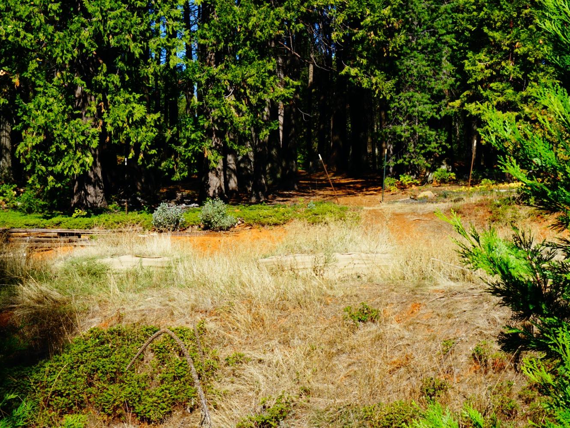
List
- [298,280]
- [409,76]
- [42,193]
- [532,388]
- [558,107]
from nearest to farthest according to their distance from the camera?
[558,107] → [532,388] → [298,280] → [42,193] → [409,76]

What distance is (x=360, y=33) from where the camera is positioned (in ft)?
61.3

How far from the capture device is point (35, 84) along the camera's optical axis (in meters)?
15.9

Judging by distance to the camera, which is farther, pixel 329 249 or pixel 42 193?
pixel 42 193

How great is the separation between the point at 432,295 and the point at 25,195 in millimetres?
14023

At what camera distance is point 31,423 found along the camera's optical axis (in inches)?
216

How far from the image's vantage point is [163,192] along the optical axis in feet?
73.0

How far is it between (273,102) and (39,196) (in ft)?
30.0

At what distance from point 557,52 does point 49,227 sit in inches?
520

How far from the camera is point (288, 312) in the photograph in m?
6.93

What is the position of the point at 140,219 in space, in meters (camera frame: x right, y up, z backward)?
(-3.91, -0.14, -14.26)

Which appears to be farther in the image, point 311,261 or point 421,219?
point 421,219

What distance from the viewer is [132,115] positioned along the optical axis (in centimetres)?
1537

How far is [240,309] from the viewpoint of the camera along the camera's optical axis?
694cm

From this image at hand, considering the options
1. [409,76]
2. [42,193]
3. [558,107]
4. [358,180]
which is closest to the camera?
[558,107]

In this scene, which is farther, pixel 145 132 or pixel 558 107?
pixel 145 132

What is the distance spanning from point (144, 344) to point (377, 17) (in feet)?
52.5

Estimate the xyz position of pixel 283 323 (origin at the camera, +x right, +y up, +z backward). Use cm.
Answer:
(-2, -140, -672)

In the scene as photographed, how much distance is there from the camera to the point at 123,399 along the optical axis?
5.82 metres

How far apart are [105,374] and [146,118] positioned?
10.6 m

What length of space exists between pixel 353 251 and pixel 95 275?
4346 millimetres

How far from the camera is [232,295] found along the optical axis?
7.51 m

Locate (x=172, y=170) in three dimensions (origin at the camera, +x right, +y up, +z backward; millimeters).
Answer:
(-5422, 2073, -25392)
